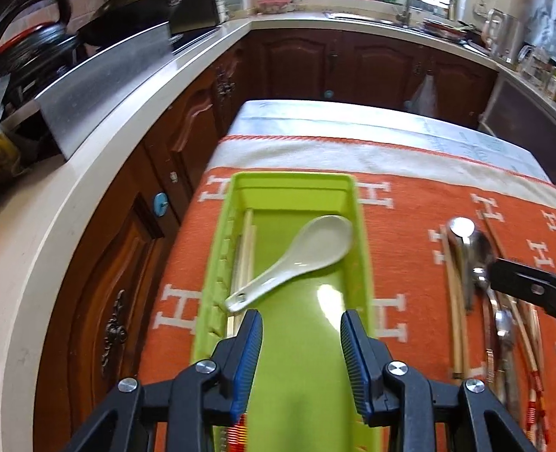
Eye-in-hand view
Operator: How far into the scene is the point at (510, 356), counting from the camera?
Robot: The point at (510, 356) sits about 0.152 m away.
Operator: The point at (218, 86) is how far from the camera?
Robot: Maybe 0.620 m.
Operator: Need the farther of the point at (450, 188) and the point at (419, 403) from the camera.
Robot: The point at (450, 188) is deeper.
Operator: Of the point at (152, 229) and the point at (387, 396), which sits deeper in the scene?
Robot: Looks like the point at (152, 229).
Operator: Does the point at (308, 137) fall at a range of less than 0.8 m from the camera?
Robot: Yes.
